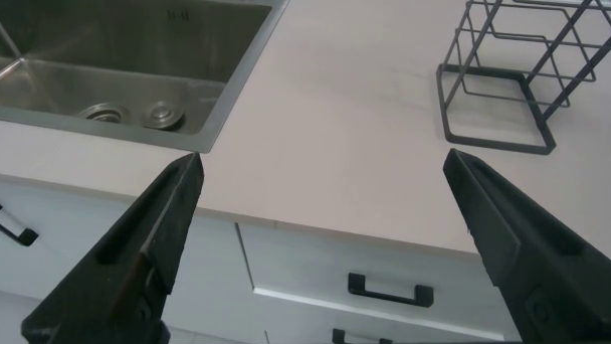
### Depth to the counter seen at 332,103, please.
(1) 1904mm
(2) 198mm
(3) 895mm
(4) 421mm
(4) 421mm

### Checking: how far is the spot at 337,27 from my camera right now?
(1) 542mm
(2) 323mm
(1) 542mm

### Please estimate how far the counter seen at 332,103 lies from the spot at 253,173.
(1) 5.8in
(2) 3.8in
(1) 5.8in

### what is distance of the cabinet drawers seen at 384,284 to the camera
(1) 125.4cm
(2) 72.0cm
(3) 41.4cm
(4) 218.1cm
(3) 41.4cm

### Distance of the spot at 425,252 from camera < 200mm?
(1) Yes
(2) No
(2) No

